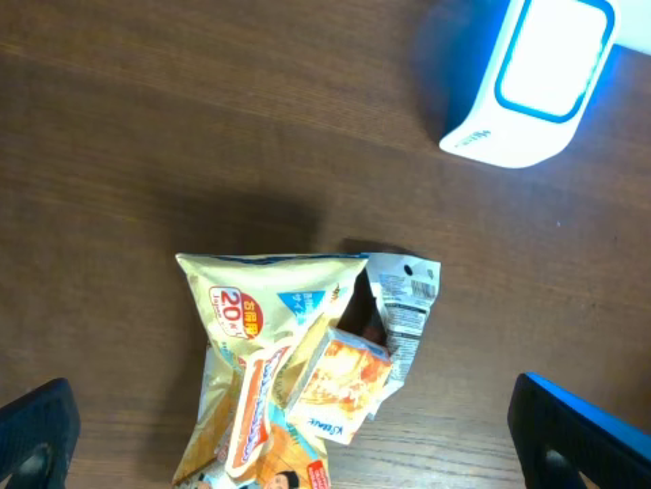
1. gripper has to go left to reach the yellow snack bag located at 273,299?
yes
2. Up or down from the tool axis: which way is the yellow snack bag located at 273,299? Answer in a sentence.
For pointing at the yellow snack bag located at 273,299, the required vertical shift in the gripper's frame is down.
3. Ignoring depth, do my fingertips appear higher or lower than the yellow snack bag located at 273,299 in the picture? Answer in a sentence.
The fingertips are lower in the picture.
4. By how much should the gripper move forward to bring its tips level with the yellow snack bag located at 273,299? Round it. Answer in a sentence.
Along the tool axis, the yellow snack bag located at 273,299 sits beyond the tool tip by 17 centimeters.
